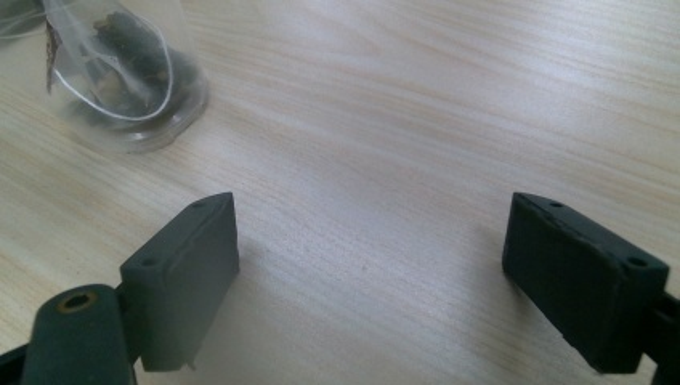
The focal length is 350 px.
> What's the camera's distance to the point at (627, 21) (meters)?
0.155 meters
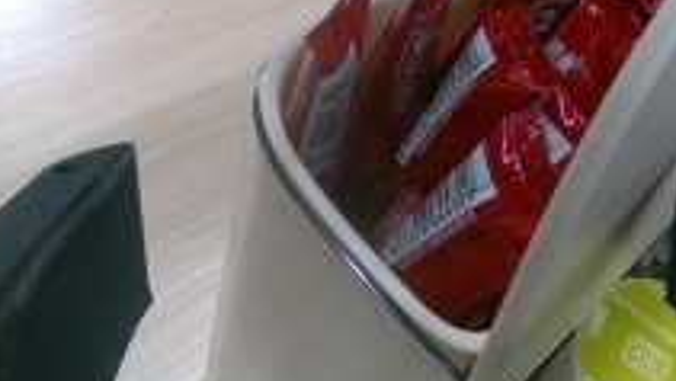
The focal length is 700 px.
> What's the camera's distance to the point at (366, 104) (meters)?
0.156 meters
